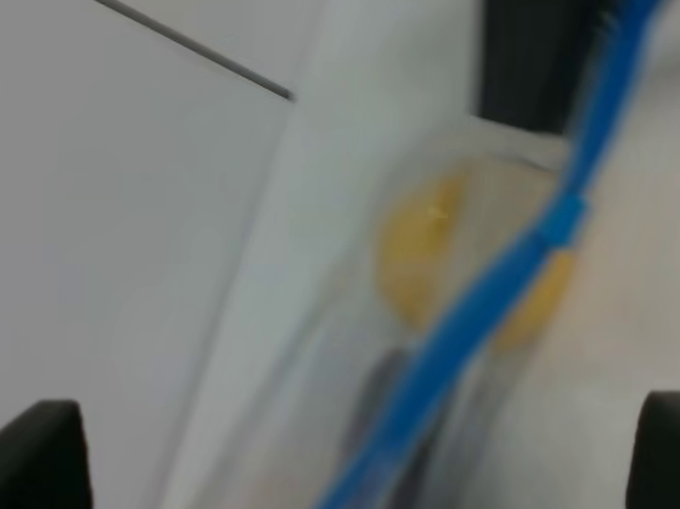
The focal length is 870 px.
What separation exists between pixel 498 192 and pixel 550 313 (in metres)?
0.075

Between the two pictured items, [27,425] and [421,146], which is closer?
[27,425]

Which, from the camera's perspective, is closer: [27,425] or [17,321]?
[27,425]

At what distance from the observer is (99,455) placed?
567mm

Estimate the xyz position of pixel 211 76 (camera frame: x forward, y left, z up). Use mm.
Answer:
(582, 86, 119)

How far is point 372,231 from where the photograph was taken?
501mm

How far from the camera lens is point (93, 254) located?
0.550m

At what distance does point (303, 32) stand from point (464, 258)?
262mm

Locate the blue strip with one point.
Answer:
(491,284)

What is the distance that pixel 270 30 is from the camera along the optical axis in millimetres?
602

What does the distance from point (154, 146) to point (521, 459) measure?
32.3 centimetres

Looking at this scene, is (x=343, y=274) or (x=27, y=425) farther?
(x=343, y=274)

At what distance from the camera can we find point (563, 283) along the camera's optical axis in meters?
0.371

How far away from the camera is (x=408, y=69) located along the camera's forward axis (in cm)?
52.2

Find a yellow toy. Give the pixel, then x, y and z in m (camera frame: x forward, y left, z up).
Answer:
[419,241], at (0.461, -0.042, 0.007)

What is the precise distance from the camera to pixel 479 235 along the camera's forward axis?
42.3 cm

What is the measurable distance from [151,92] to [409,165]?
0.604ft

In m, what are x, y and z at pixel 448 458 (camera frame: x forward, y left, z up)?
(0.395, -0.049, -0.092)

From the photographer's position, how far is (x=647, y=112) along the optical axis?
14.31 inches
